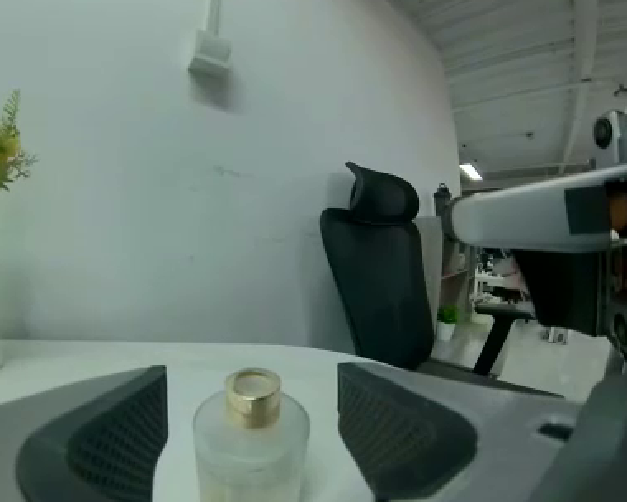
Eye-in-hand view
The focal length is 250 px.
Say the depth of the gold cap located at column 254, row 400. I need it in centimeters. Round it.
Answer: 11cm.
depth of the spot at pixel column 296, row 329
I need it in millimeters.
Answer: 638mm.
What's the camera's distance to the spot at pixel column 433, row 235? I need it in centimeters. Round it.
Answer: 107cm.
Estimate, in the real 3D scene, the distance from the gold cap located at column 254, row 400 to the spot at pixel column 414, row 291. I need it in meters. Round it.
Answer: 0.79m.
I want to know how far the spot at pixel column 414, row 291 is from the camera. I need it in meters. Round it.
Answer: 0.81m.
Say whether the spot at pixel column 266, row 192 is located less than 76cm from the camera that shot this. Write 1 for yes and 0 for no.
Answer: 1
